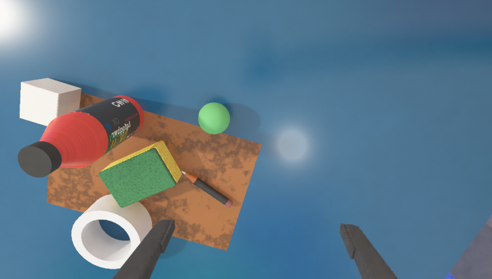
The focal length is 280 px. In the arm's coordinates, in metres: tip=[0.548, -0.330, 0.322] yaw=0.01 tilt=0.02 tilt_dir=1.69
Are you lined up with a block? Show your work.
Block: at (47, 100)
Where the gripper would land: (258, 97)
Offset right in the image ≈ -0.266 m
Offset up in the image ≈ 0.005 m
Image right, in the arm's axes = (cos(yaw), sin(yaw)) = (cos(0.01), sin(0.01)) = (1.000, 0.010)
Image up, in the arm's axes = (-sin(yaw), cos(yaw)) = (-0.010, 1.000)
Move = offset right × image right + offset up × image up = -0.266 × (1.000, 0.010) + 0.005 × (-0.010, 1.000) = (-0.266, 0.002) m
Target = tip + move = (0.548, -0.330) + (-0.266, 0.002) = (0.282, -0.328) m
Distance to move = √((-0.266)² + 0.002²) = 0.266 m
Lined up (within 0.02 m)? 0.266 ≥ 0.02, so no
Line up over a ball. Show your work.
Ball: at (213, 118)
Where the gripper would land: (258, 97)
Offset right in the image ≈ -0.057 m
Offset up in the image ≈ -0.018 m
Image right, in the arm's axes = (cos(yaw), sin(yaw)) = (cos(0.01), sin(0.01)) = (1.000, 0.010)
Image up, in the arm's axes = (-sin(yaw), cos(yaw)) = (-0.010, 1.000)
Move = offset right × image right + offset up × image up = -0.057 × (1.000, 0.010) + (-0.018) × (-0.010, 1.000) = (-0.057, -0.019) m
Target = tip + move = (0.548, -0.330) + (-0.057, -0.019) = (0.491, -0.349) m
Distance to move = √((-0.057)² + (-0.019)²) = 0.060 m
Lined up before moving (within 0.02 m)? 0.060 ≥ 0.02, so no
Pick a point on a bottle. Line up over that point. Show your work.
Bottle: at (82, 136)
Where the gripper would land: (258, 97)
Offset right in the image ≈ -0.174 m
Offset up in the image ≈ -0.015 m
Image right, in the arm's axes = (cos(yaw), sin(yaw)) = (cos(0.01), sin(0.01)) = (1.000, 0.010)
Image up, in the arm's axes = (-sin(yaw), cos(yaw)) = (-0.010, 1.000)
Move = offset right × image right + offset up × image up = -0.174 × (1.000, 0.010) + (-0.015) × (-0.010, 1.000) = (-0.174, -0.017) m
Target = tip + move = (0.548, -0.330) + (-0.174, -0.017) = (0.374, -0.347) m
Distance to move = √((-0.174)² + (-0.017)²) = 0.175 m
Lined up before moving (within 0.02 m)? 0.175 ≥ 0.02, so no
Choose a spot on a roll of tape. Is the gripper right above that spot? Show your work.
Roll of tape: at (102, 243)
Where the gripper would land: (258, 97)
Offset right in the image ≈ -0.252 m
Offset up in the image ≈ -0.236 m
Image right, in the arm's axes = (cos(yaw), sin(yaw)) = (cos(0.01), sin(0.01)) = (1.000, 0.010)
Image up, in the arm's axes = (-sin(yaw), cos(yaw)) = (-0.010, 1.000)
Move = offset right × image right + offset up × image up = -0.252 × (1.000, 0.010) + (-0.236) × (-0.010, 1.000) = (-0.250, -0.239) m
Target = tip + move = (0.548, -0.330) + (-0.250, -0.239) = (0.298, -0.569) m
Distance to move = √((-0.250)² + (-0.239)²) = 0.346 m
Lined up (within 0.02 m)? 0.346 ≥ 0.02, so no
